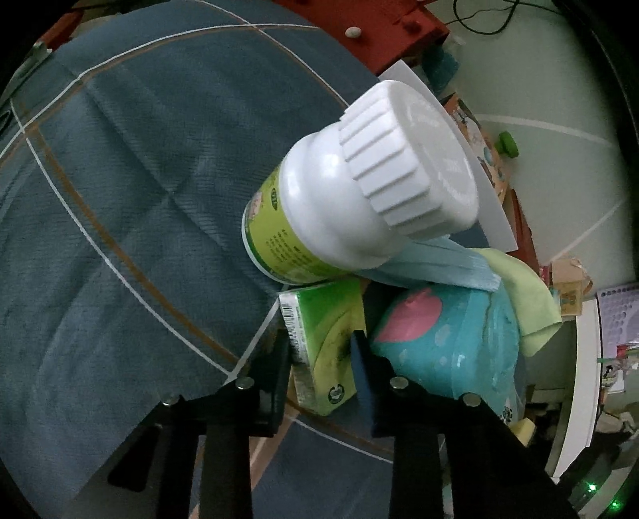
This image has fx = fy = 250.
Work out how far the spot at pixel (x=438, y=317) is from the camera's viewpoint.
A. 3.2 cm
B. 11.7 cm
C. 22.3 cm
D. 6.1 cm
B
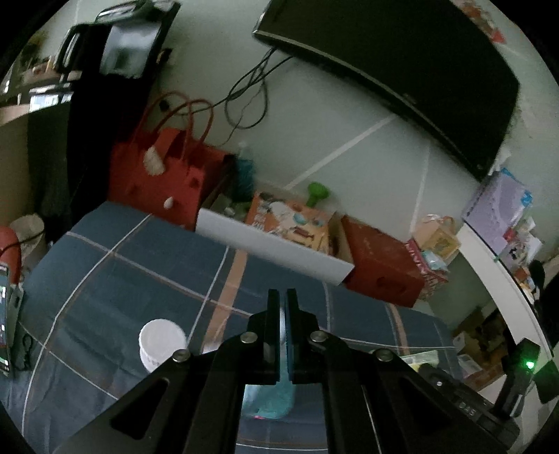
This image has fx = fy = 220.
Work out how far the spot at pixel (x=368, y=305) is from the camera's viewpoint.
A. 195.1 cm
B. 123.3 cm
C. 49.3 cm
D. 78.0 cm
C
